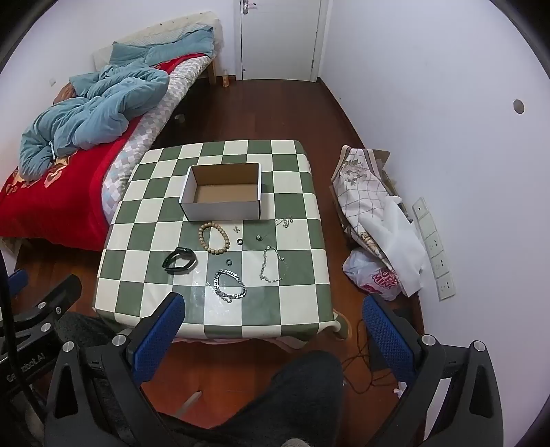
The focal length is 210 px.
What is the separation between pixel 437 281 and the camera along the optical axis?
647mm

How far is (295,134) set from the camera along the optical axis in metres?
1.42

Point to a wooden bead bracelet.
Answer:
(213, 238)

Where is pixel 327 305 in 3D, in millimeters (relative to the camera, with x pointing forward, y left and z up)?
(406, -109, -148)

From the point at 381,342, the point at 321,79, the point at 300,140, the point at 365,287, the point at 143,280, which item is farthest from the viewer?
the point at 321,79

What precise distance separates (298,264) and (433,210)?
66.8 centimetres

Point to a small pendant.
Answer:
(287,221)

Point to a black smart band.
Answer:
(179, 260)

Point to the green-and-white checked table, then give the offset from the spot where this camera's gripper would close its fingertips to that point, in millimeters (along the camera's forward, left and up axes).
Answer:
(155, 241), offset (330, 289, 18)

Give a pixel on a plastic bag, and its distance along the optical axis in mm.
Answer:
[375,275], 747 mm

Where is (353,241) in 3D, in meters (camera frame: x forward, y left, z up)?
(0.998, -0.395, -0.040)

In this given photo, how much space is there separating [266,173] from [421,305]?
2.772 ft

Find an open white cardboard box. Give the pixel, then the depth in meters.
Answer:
[222, 209], 0.457 meters

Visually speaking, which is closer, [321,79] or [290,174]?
[290,174]

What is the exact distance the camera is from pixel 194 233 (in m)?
0.47

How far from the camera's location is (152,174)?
0.57 meters

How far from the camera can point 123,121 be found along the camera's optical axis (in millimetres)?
580

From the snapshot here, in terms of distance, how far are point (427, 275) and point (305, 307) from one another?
667mm

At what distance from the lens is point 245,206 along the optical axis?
45.2cm

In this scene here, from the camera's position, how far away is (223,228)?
0.48m

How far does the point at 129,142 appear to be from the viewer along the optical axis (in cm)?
63.6

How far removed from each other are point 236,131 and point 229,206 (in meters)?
1.20
